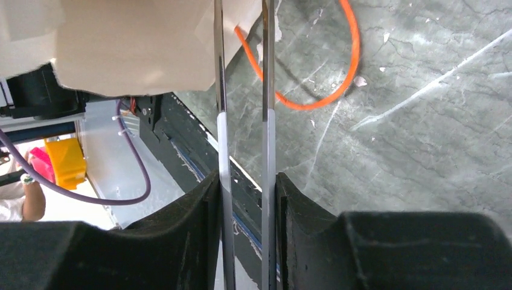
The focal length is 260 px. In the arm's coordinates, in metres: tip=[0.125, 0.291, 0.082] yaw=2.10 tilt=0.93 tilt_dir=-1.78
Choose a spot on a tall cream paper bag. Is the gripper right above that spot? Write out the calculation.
Tall cream paper bag: at (125, 46)
Going straight down, the gripper lands at: (321, 147)
Gap right in the image ≈ -0.104 m
Gap up in the image ≈ 0.074 m
Image right, in the arm's axes = (cos(yaw), sin(yaw)) = (cos(2.10), sin(2.10)) = (-0.505, 0.863)
Image up, in the arm's axes = (-sin(yaw), cos(yaw)) = (-0.863, -0.505)
Move = gap right · image right + gap up · image up = -0.104 · (-0.505, 0.863) + 0.074 · (-0.863, -0.505) = (-0.011, -0.127) m
New position = tip + move = (0.125, 0.291) + (-0.011, -0.127) = (0.114, 0.164) m
Distance to move = √((-0.011)² + (-0.127)²) = 0.127 m
Lined up (within 0.02 m)? 0.127 ≥ 0.02, so no
